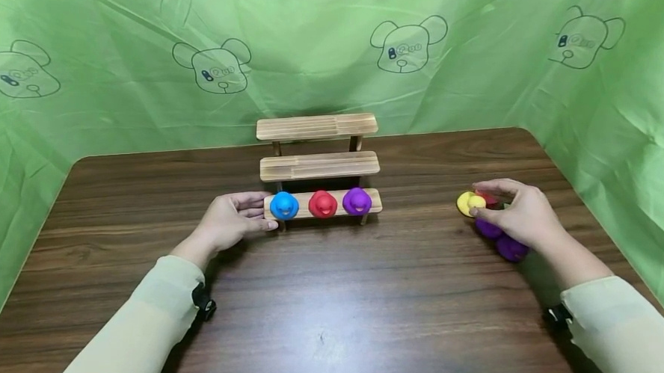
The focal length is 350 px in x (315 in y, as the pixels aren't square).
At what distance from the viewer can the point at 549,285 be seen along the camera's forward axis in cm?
57.5

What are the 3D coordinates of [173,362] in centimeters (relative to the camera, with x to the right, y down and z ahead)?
(-22.5, 27.5, 49.7)

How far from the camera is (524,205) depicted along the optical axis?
21.13 inches

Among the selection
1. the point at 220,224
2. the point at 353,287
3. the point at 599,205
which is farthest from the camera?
the point at 599,205

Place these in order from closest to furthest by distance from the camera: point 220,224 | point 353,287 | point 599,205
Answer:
point 220,224
point 353,287
point 599,205

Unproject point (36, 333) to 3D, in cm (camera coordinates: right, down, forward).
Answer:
(-44.1, 24.3, 50.6)

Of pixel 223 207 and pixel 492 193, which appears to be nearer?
pixel 223 207

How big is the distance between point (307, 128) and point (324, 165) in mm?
75

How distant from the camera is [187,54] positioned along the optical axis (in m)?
0.51

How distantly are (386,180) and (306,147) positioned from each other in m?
0.19

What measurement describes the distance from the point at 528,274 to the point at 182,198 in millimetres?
613

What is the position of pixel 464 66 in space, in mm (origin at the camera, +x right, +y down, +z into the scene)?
(235, -238, 624)

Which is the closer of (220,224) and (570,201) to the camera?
(220,224)

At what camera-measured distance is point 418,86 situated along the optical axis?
64.5 centimetres

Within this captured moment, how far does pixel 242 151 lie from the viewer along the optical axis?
75.0cm

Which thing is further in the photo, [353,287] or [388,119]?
[388,119]

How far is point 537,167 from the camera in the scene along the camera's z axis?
73.3 cm

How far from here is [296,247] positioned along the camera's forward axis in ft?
1.99

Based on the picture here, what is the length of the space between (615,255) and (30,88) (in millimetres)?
1030

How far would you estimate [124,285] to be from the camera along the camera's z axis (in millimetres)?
554

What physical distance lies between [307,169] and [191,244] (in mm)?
218

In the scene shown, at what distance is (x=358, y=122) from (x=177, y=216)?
0.38 metres

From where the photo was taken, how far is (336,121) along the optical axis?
57.2 centimetres
